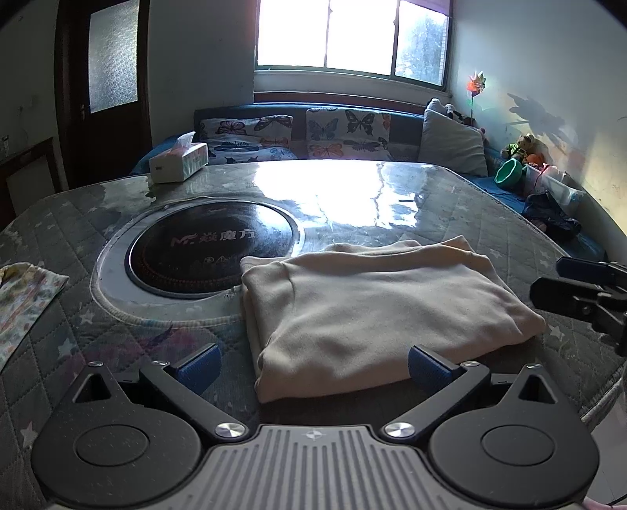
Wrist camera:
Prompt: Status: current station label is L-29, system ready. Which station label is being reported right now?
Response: The reported station label is L-29.

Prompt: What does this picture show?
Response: It shows a gripper in front of a folded cream cloth on a covered table, in a room with a blue sofa and a bright window.

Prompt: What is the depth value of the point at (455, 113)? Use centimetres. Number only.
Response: 200.3

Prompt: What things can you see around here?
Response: I can see a folded cream cloth, a round black cooktop, a tissue box, a blue sofa with cushions, some toys, a window and a door.

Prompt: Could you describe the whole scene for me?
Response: A folded cream cloth lies on a table with a quilted, star-patterned grey cover, next to a round black cooktop and a tissue box. Behind the table, a blue sofa with butterfly-patterned cushions runs below a bright window, with toys and other items on its right side. A dark door with a frosted glass panel is on the left, and the gripper's dark jaws are in the foreground.

